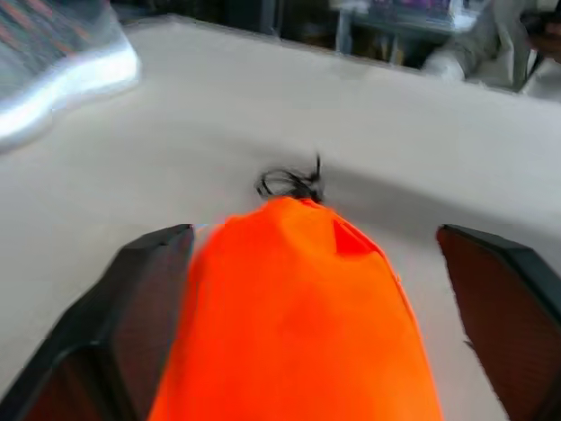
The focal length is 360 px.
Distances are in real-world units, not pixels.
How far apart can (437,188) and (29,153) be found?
34.4 cm

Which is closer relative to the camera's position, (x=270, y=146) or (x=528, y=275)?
(x=528, y=275)

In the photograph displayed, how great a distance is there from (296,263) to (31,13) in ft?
1.058

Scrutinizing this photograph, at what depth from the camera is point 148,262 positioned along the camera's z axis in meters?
0.072

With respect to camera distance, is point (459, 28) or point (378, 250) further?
point (459, 28)

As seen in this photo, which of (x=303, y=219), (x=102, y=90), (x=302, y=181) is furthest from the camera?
(x=102, y=90)

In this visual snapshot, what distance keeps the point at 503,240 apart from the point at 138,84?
44.8 centimetres

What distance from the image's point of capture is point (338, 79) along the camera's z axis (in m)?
0.516

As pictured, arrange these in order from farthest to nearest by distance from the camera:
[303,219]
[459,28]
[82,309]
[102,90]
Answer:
[459,28]
[102,90]
[303,219]
[82,309]

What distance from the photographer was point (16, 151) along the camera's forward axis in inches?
11.51

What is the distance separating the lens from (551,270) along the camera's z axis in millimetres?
69

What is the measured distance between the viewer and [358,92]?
0.475 meters

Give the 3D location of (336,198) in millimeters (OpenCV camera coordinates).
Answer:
(44, -9, 273)

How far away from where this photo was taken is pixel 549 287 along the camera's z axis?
0.064 meters

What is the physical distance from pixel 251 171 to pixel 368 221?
10.5 cm

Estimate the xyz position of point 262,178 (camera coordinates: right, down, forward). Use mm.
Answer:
(-15, -26, 289)

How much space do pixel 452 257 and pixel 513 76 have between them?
3.220 feet

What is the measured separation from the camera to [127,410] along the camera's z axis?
0.064 m

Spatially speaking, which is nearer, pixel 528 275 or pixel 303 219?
pixel 528 275

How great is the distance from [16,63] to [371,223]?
30.9 centimetres

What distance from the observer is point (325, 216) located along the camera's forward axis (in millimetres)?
184

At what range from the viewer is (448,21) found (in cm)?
101.8

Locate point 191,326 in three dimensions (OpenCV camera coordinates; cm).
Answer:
(-3.7, 4.8, 14.5)
